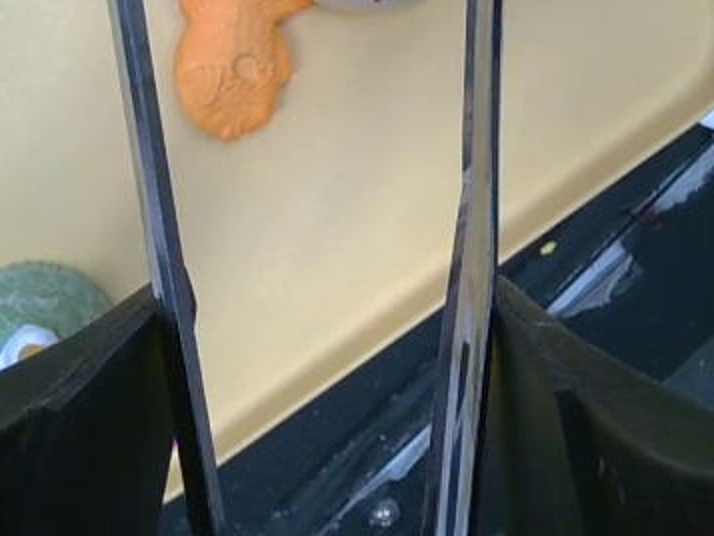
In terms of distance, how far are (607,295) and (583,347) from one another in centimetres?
20.8

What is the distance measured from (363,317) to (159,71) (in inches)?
4.54

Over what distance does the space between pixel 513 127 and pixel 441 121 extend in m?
0.03

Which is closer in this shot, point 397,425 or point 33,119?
point 33,119

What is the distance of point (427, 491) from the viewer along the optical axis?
1.083 feet

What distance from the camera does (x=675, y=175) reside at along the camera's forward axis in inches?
11.23

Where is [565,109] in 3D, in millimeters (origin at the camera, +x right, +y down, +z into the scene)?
(73, -56, 269)

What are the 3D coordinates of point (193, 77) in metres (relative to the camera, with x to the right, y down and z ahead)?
(-0.051, -0.059, 0.238)

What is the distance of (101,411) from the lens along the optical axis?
3.88 inches

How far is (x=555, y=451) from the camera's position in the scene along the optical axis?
0.290ft

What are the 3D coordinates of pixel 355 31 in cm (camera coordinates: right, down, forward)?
(-0.1, -7.8, 25.2)

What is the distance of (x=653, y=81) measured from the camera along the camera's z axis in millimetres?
268

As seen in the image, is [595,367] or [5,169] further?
[5,169]

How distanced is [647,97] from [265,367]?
17.1cm

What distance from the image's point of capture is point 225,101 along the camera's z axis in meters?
0.24

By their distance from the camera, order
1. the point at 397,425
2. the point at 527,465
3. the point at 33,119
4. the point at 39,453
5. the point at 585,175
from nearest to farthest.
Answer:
1. the point at 39,453
2. the point at 527,465
3. the point at 33,119
4. the point at 585,175
5. the point at 397,425

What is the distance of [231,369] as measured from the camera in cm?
30.2

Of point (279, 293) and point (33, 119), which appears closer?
point (33, 119)

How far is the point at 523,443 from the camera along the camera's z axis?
0.10 metres

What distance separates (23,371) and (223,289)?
18.9 cm

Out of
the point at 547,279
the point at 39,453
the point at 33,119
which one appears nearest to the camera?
the point at 39,453

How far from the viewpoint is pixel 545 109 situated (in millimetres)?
269

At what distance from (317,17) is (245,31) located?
27 millimetres
